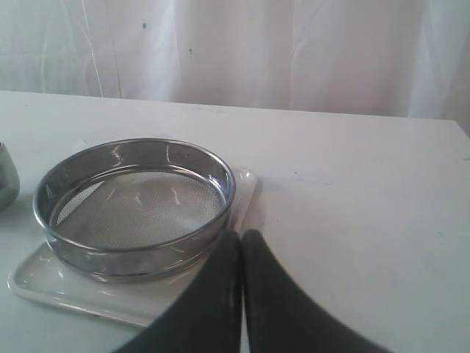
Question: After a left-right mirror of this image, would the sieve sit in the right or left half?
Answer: Right.

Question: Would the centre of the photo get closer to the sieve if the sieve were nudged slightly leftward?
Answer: No.

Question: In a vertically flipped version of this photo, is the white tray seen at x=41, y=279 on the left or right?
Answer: Left.

